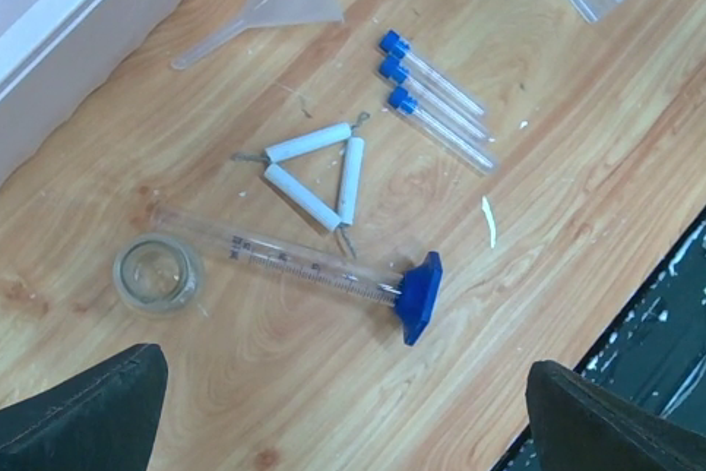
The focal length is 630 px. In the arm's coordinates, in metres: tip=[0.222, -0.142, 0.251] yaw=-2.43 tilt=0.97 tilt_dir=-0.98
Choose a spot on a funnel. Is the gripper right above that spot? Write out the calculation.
Funnel: pixel (294, 0)
Going straight down, the gripper lands at: (277, 350)
Offset right in the picture ~ 0.004 m
Offset up in the picture ~ 0.219 m
Picture right, in the arm's axes = (cos(yaw), sin(yaw)) = (cos(-2.43), sin(-2.43)) = (-0.757, -0.653)
Picture up, in the arm's axes = (-sin(yaw), cos(yaw)) = (0.653, -0.757)
Move = offset right * picture right + offset up * picture up = 0.004 * (-0.757, -0.653) + 0.219 * (0.653, -0.757) = (0.140, -0.168) m
Goal = tip + move = (0.222, -0.142) + (0.140, -0.168) = (0.362, -0.310) m
Distance to move = sqrt(0.140**2 + (-0.168)**2) = 0.219 m
Lined up (within 0.02 m)? 0.219 >= 0.02, so no
